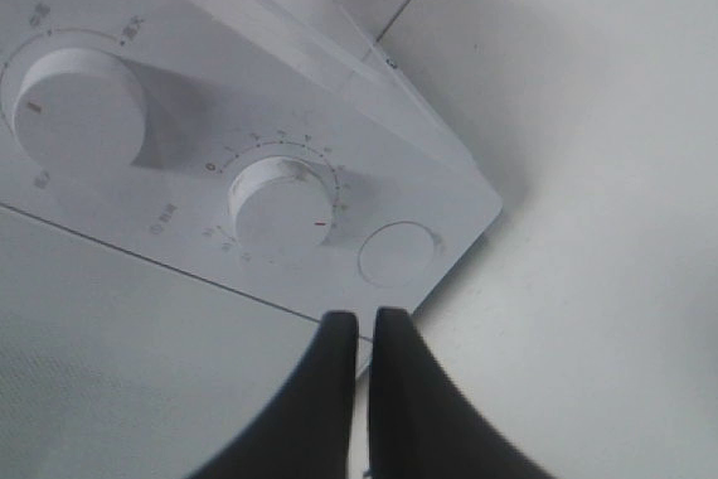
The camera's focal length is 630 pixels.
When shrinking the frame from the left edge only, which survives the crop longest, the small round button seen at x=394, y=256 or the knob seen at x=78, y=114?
the small round button
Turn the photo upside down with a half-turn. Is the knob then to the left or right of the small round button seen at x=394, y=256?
right
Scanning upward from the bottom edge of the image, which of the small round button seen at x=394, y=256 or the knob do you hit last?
the knob
